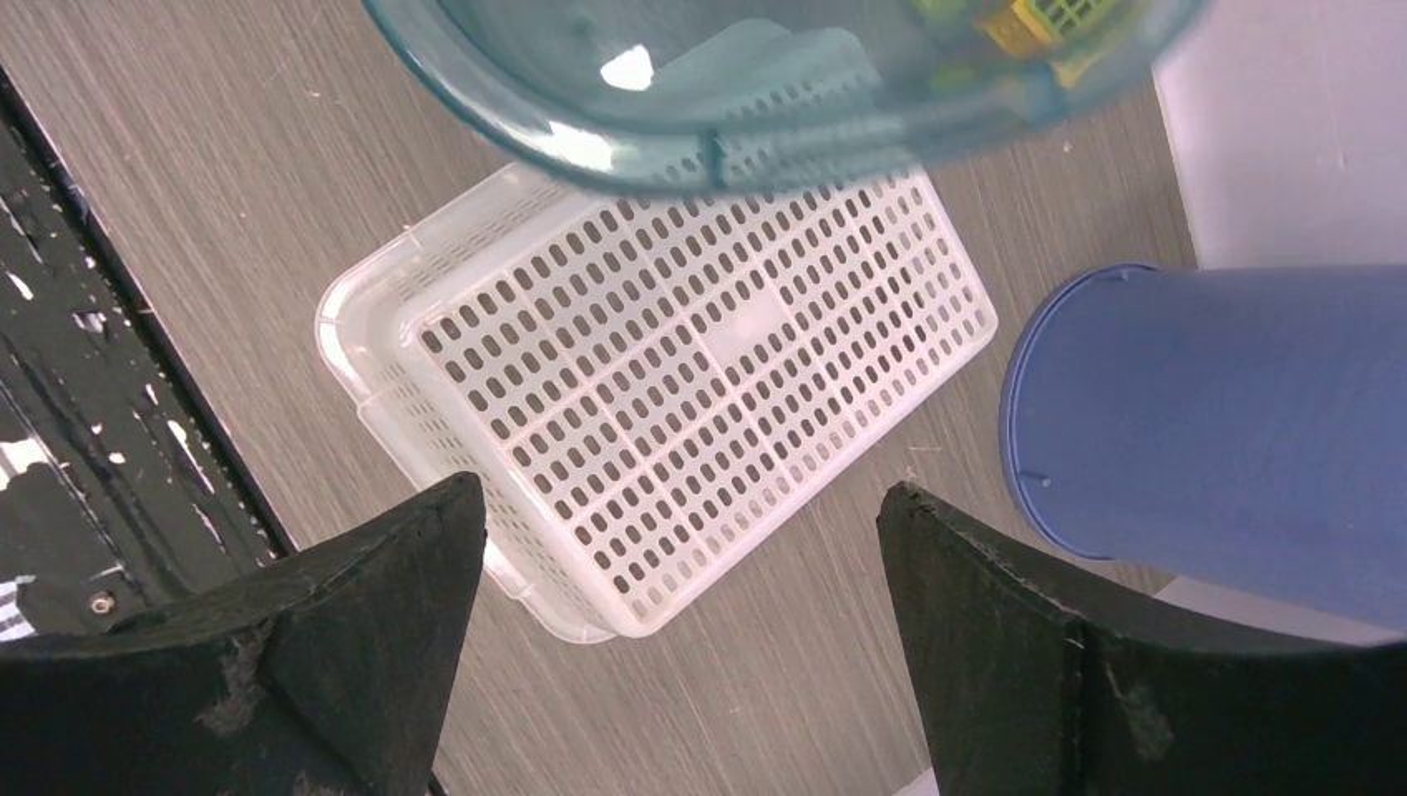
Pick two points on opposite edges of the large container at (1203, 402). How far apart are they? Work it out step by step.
Real span ≈ 20.5 cm
Edge pixels: (1203, 580), (1205, 273)
Span in pixels = √((1205 − 1203)² + (580 − 273)²) = 307 px
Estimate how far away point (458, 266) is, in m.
0.31
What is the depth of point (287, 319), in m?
0.37
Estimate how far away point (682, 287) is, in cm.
34.0
